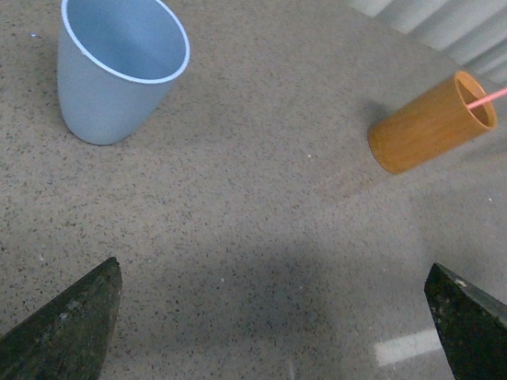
Operator: Let's figure out how wide the holder at 431,122 is. Roughly is fine.
Robot: 7 cm
Operator: Estimate depth: the holder at 431,122. Roughly is fine.
Robot: 43 cm
